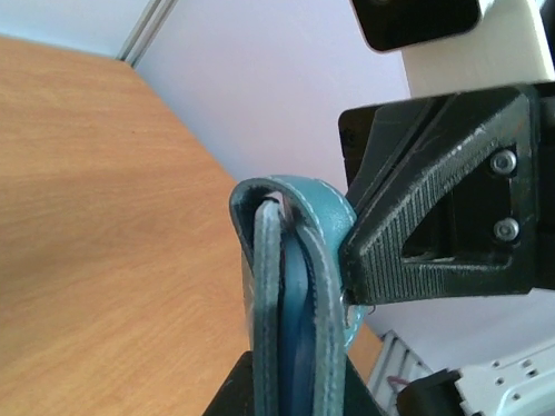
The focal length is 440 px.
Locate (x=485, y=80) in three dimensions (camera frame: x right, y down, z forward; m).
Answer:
(0.075, -0.046, 0.155)

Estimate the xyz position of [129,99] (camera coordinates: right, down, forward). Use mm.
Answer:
(-248, -182, 743)

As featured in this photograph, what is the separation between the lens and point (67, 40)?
752mm

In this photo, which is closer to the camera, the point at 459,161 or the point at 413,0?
the point at 459,161

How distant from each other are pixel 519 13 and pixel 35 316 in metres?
0.386

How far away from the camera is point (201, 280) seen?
0.531m

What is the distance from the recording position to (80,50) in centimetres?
78.8

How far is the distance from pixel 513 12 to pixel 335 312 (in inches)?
5.04

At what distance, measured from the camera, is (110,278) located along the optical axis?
0.441 m

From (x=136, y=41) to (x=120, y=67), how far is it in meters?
0.075

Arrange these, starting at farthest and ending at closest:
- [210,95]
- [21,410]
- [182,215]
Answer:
[210,95] > [182,215] > [21,410]

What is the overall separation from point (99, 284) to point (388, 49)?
370 millimetres

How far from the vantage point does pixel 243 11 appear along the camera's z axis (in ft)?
2.530

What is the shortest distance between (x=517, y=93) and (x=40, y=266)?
403 millimetres

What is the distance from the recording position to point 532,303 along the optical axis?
66.6cm

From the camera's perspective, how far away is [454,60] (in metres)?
0.158

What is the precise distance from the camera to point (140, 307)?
43.9cm

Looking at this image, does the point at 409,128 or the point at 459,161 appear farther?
the point at 409,128

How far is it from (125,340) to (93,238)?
0.407 feet

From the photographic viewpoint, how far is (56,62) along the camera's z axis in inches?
26.45

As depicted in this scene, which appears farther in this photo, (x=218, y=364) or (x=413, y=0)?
(x=218, y=364)

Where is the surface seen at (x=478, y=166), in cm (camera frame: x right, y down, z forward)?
(6.1, -1.3, 12.9)

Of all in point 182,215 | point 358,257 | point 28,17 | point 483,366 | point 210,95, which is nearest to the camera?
point 358,257
